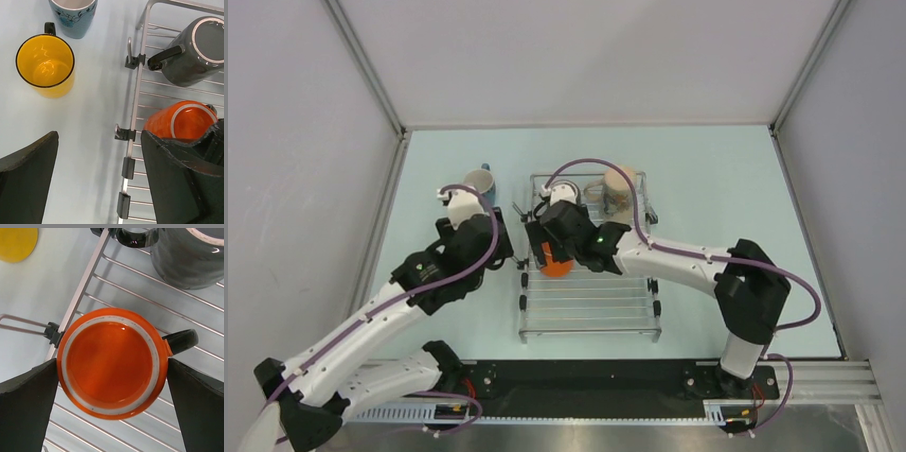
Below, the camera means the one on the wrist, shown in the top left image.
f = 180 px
<question>Is the blue cup at (73, 14) still farther away than 9 centimetres along the line the tool tip is pointing?</question>
<answer>yep</answer>
<question>By how much, and which way, is the yellow cup at (45, 65) off to the side of the gripper? I need it in cm. Just the number. Positive means right.</question>
<answer>-10.5</answer>
<question>need to line the fingers up with the dark grey cup at (202, 49), which way, left or right?</question>
<answer>right</answer>
<question>What's the camera depth reading for the yellow cup at (45, 65)? I need it in cm. Just the number.</question>
<answer>34.8</answer>
<question>Exercise: find the lateral displacement from the fingertips to the blue cup at (73, 14). I need it in cm. Just the number. Positive means right.</question>
<answer>-4.2</answer>
